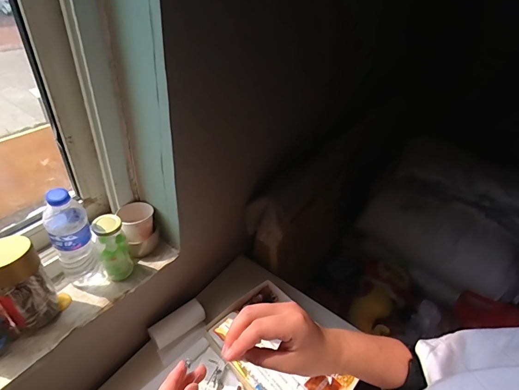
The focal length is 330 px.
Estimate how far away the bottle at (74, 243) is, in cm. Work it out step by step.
Edges: (54, 188), (84, 286)
Real span ≈ 18.0 cm
Span in pixels = √((84 - 54)² + (286 - 188)²) = 102 px
Depth = focal length · real span / span in pixels = 330 · 18.0 / 102 = 58.2 cm
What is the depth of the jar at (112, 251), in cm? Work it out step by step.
Edges: (102, 214), (122, 280)
Real span ≈ 12.8 cm
Span in pixels = √((122 - 102)² + (280 - 214)²) = 69 px
Depth = focal length · real span / span in pixels = 330 · 12.8 / 69 = 61.2 cm
